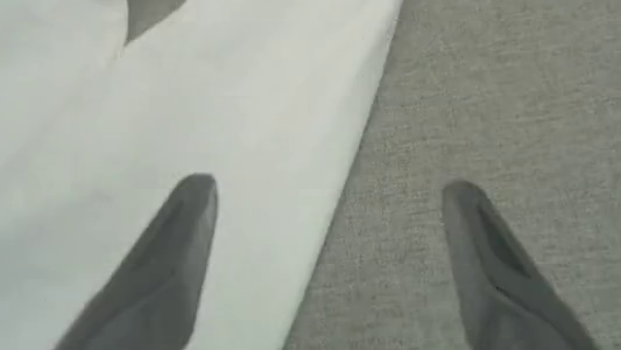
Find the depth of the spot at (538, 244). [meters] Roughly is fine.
0.16 m
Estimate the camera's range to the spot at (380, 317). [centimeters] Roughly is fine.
15 cm
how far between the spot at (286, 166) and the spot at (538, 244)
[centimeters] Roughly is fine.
8 cm
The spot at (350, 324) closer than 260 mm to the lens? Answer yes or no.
Yes
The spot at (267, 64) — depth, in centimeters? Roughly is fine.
20 cm
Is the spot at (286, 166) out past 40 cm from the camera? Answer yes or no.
No
